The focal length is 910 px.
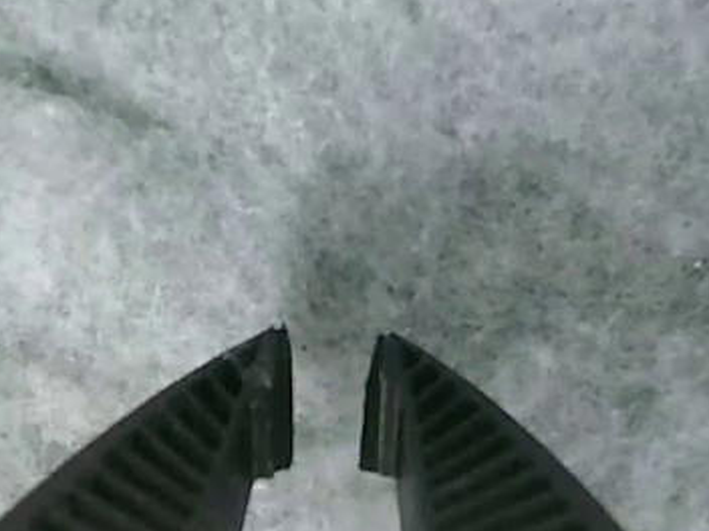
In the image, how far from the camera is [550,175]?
12.3 centimetres

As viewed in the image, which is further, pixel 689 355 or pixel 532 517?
pixel 689 355

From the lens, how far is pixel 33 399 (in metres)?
0.13

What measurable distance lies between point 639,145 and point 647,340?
0.03 metres

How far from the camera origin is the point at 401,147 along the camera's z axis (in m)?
0.12

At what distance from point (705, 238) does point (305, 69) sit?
2.34 inches

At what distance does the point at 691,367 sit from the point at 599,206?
1.06 inches

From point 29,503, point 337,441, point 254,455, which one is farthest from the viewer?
point 337,441

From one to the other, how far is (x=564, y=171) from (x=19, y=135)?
74 millimetres

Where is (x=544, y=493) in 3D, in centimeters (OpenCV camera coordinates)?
(2.0, 2.4, 9.6)

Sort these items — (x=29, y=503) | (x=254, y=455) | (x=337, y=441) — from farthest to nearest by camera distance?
(x=337, y=441) > (x=254, y=455) > (x=29, y=503)

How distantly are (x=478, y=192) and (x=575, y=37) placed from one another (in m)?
0.02

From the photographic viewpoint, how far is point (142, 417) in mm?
105

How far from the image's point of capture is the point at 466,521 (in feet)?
0.31

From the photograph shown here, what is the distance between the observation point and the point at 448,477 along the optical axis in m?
0.10

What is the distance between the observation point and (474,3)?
0.12 m

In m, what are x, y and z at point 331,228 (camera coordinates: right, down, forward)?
(-0.003, -0.005, 0.126)

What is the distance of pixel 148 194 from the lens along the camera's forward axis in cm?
12.4

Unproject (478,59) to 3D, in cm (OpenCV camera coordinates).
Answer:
(1.6, -2.7, 11.9)

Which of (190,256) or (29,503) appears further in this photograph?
(190,256)

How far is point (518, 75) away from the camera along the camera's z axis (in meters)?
0.12

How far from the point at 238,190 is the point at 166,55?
0.067 feet
